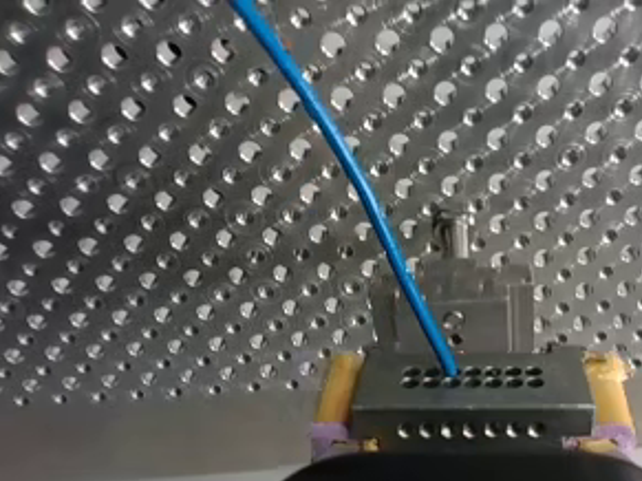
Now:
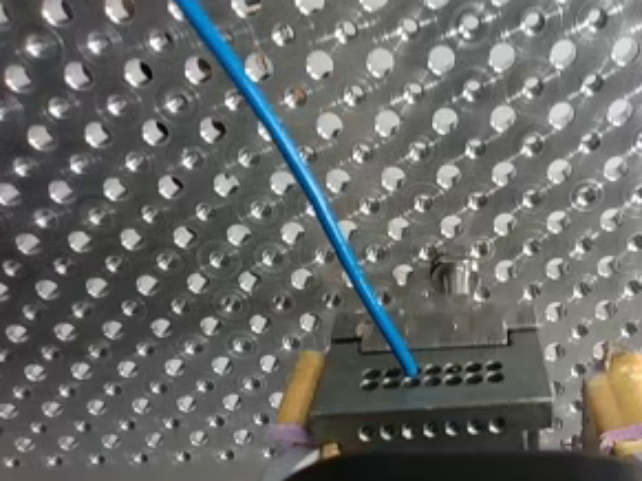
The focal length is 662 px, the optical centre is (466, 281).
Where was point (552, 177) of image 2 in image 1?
[540, 141]
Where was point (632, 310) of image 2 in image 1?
[609, 255]
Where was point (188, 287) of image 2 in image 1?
[216, 243]
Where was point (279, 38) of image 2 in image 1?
[296, 21]
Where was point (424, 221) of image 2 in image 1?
[427, 182]
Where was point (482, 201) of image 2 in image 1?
[478, 163]
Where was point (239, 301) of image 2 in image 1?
[262, 253]
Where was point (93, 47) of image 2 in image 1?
[127, 30]
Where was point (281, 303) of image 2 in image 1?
[300, 254]
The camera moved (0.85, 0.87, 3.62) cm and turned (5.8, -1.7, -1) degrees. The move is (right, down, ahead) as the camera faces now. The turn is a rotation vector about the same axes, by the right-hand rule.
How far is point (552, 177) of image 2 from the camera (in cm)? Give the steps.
In image 1: (540, 141)
Lens distortion: small
Corrected for the turn = (540, 141) rotated by (-5.8, 1.7, 1) degrees = (560, 211)
Parallax in y = 211 - 177 = 34 px
Pixels from centre = 211 - 281 = -70 px
Depth = (focal length · move down - pixels from centre · move ahead) / parallax = (662 · 0.87 - (-70) · 3.62) / 34 = (575.94 - (-253.4)) / 34 = 829.34 / 34 = 24.4 cm
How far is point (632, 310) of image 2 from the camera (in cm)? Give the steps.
In image 1: (609, 255)
Lens distortion: small
Corrected for the turn = (609, 255) rotated by (-5.8, 1.7, 1) degrees = (630, 325)
Parallax in y = 325 - 310 = 15 px
Pixels from centre = 325 - 281 = 44 px
Depth = (focal length · move down - pixels from centre · move ahead) / parallax = (662 · 0.87 - 44 · 3.62) / 15 = (575.94 - 159.28) / 15 = 416.66 / 15 = 27.8 cm
